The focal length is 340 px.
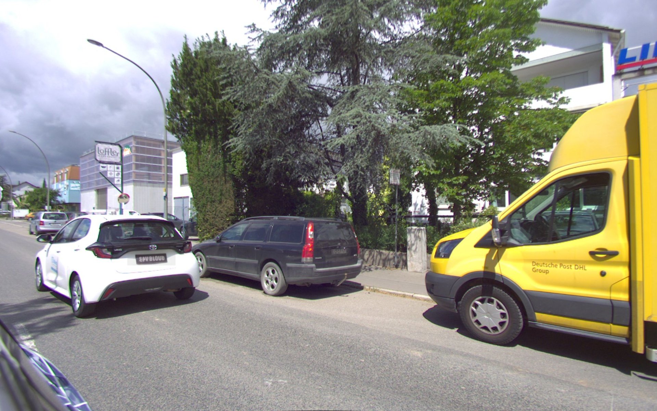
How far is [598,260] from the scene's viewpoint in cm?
340

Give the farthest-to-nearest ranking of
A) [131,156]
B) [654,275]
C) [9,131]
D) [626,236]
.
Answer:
1. [131,156]
2. [9,131]
3. [626,236]
4. [654,275]

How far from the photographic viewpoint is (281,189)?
15.1 m

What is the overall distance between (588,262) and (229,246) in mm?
6067

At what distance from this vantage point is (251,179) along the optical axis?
14.2 m

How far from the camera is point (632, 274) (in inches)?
126

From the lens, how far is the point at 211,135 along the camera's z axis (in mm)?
13984

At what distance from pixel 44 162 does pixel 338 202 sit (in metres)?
38.1

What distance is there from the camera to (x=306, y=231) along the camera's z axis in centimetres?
609

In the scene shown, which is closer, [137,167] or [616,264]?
[616,264]

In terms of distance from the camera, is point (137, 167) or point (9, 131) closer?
point (9, 131)

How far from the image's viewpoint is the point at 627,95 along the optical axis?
3392 millimetres

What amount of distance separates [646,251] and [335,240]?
13.9 ft

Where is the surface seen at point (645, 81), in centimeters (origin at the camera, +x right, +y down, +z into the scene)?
(296, -109, 313)

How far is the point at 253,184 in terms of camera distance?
44.1 ft

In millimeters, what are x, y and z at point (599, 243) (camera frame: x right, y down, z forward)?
(2752, 374, 3402)

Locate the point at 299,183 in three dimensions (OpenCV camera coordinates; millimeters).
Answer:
(-1069, -925, 15545)

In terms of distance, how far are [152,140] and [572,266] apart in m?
56.2

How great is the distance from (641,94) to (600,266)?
1.68 m

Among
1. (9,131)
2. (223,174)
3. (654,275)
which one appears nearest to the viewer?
(654,275)

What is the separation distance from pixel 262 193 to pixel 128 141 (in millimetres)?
44616

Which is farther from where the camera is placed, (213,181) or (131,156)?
(131,156)

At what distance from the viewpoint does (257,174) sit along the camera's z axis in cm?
1278
